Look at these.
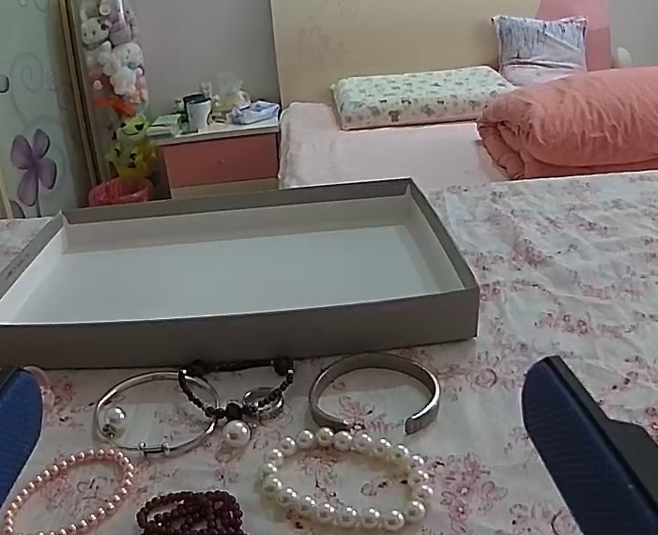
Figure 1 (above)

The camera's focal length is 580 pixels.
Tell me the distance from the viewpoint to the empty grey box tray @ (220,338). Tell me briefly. 324 millimetres, roughly.
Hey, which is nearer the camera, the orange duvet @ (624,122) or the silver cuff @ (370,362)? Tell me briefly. The closer one is the silver cuff.
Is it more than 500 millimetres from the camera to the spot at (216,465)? No
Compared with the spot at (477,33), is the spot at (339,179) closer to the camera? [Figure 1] Yes
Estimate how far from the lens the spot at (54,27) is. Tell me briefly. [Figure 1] That's 2034 millimetres.
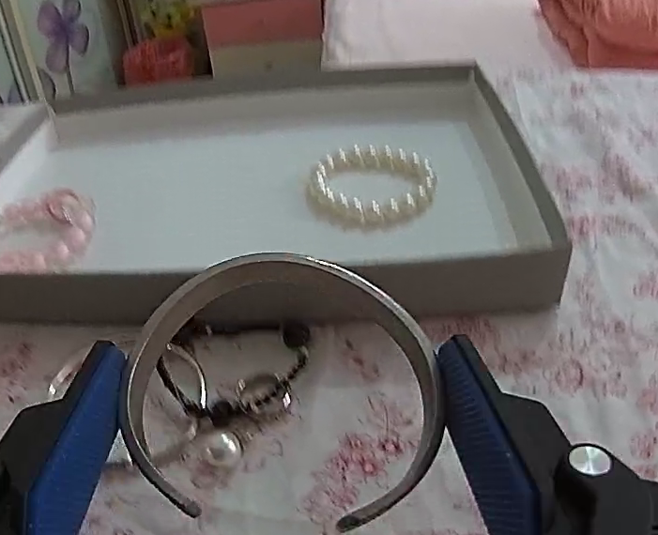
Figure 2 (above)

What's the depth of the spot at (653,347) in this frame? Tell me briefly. Estimated at 218 millimetres.
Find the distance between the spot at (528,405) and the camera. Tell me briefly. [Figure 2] About 95 millimetres from the camera.
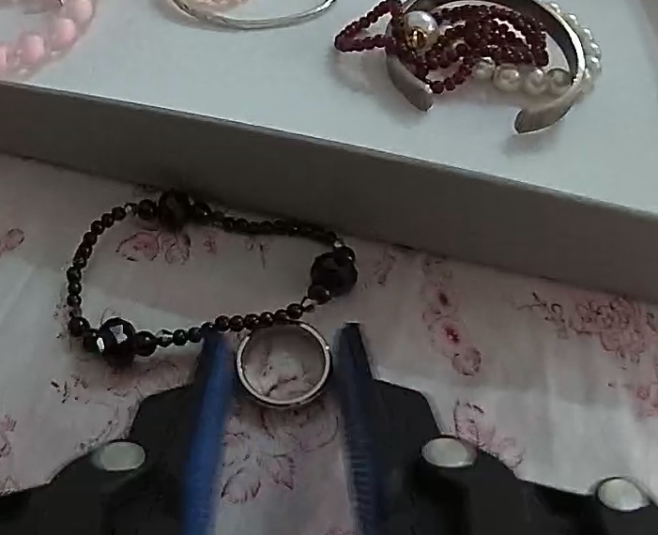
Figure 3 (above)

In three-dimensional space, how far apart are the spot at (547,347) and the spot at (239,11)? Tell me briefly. roughly 161 millimetres
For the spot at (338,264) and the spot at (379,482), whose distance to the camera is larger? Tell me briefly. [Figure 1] The spot at (338,264) is the farther one.
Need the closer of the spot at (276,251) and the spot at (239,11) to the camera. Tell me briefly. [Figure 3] The spot at (276,251) is in front.
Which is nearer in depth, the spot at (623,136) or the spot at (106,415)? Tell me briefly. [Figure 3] That would be the spot at (106,415).
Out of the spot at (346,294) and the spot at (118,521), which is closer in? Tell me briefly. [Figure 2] The spot at (346,294) is the nearer one.
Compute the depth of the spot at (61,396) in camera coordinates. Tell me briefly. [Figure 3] Close to 122 millimetres.
